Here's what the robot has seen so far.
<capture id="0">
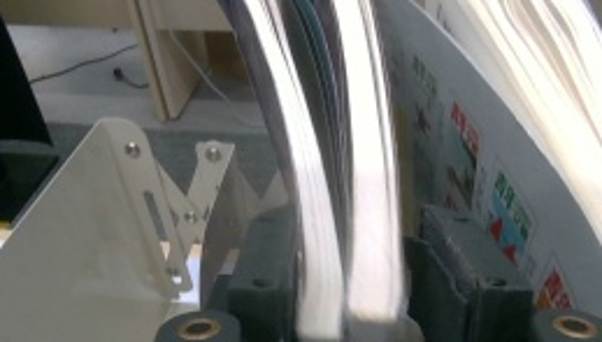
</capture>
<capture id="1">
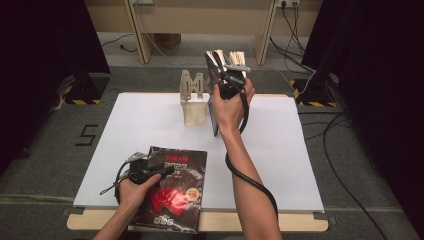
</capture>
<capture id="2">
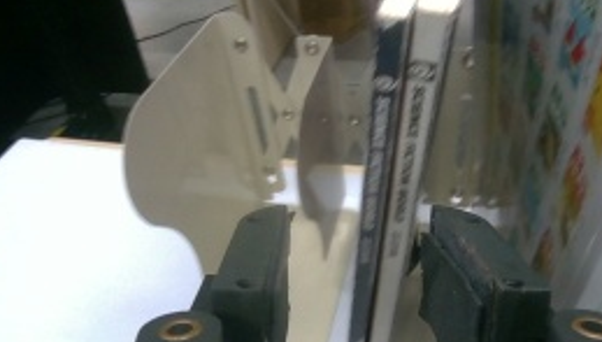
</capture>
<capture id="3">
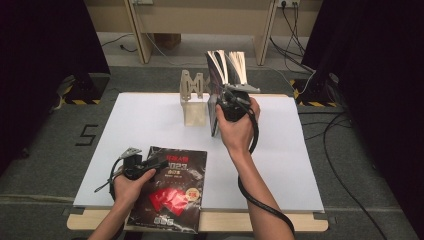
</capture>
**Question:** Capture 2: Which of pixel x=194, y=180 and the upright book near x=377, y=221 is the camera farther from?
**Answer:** pixel x=194, y=180

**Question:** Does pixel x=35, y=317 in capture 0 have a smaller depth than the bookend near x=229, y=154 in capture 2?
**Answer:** yes

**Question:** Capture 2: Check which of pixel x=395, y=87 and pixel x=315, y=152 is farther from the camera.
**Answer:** pixel x=315, y=152

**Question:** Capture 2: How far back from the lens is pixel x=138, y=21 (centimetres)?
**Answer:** 227.3 centimeters

